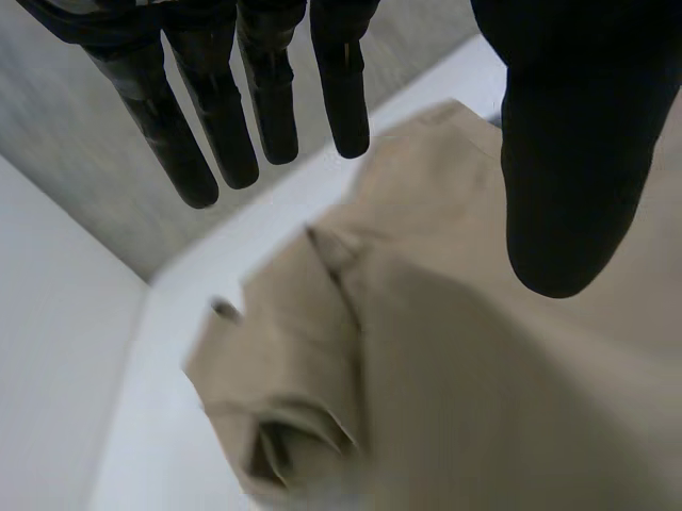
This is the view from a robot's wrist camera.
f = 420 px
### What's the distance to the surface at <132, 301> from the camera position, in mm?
About 672 millimetres.

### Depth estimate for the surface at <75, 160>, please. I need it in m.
About 0.652 metres.

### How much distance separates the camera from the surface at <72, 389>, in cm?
About 47.0 centimetres.

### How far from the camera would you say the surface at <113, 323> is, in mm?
About 601 millimetres.

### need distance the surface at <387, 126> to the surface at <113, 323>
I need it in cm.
About 50.7 centimetres.

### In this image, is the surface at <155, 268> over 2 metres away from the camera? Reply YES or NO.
NO.

